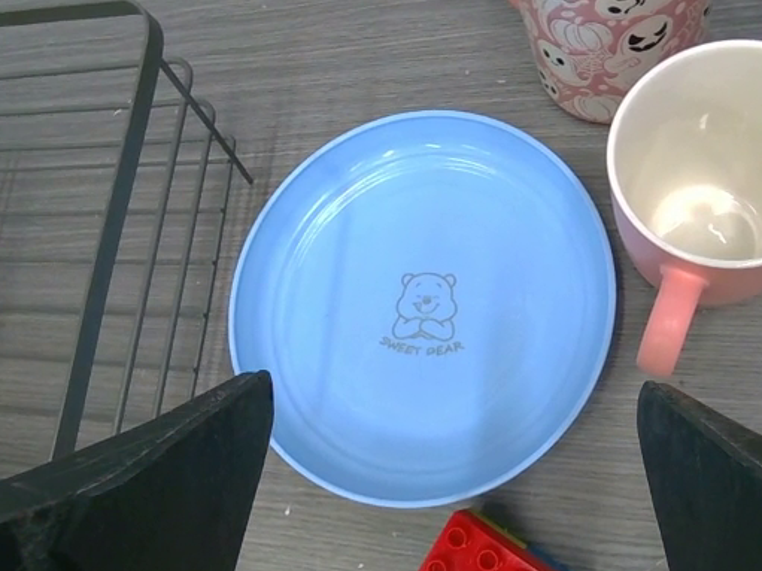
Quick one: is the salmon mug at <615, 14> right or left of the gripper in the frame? right
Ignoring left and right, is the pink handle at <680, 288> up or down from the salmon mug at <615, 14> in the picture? down
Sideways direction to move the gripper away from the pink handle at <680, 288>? left
